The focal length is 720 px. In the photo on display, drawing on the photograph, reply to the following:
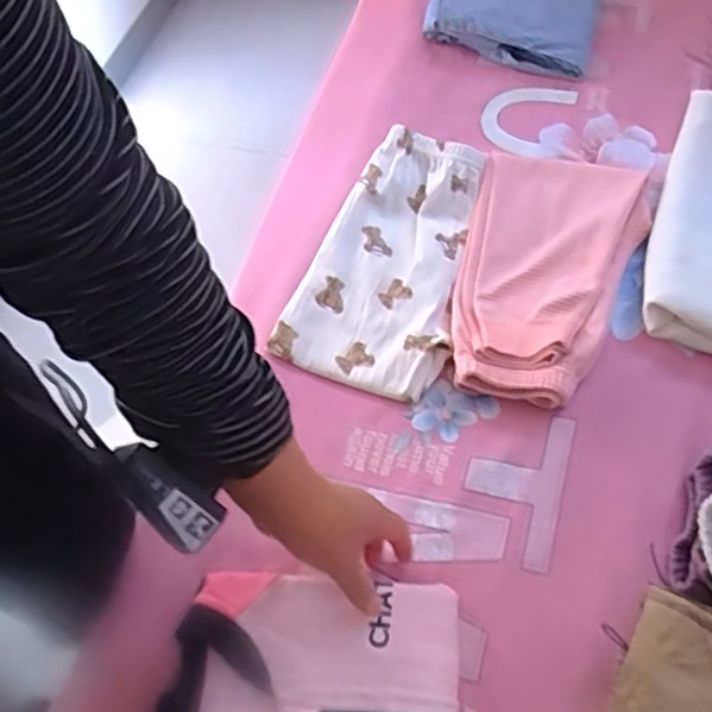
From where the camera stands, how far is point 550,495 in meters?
0.57

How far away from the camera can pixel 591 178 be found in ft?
2.23

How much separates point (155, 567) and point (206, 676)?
0.10m

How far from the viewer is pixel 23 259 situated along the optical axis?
1.018 feet

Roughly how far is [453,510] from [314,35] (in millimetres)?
1404

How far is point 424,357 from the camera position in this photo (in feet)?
2.04

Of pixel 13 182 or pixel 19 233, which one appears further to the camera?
pixel 19 233

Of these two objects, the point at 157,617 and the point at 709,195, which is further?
the point at 709,195

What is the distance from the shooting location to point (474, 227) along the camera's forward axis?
686 millimetres

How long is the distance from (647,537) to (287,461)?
0.29 m

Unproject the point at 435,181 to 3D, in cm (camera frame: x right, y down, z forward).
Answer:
(8.0, -17.4, 69.9)

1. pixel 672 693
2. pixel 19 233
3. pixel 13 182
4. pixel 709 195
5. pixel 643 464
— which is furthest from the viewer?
pixel 709 195

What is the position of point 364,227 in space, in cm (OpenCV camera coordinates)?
(0.9, -12.5, 68.9)

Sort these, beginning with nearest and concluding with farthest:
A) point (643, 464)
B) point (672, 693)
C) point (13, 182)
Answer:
point (13, 182), point (672, 693), point (643, 464)

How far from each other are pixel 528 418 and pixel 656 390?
0.11m

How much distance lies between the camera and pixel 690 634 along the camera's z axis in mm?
461

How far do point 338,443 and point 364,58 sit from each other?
443 mm

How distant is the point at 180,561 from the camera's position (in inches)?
22.64

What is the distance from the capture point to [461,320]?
62.8 centimetres

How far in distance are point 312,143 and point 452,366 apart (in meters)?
0.30

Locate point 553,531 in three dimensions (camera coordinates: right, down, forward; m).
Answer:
(0.152, 0.133, 0.560)

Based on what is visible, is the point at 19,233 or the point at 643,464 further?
the point at 643,464

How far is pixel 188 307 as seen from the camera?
1.175 ft
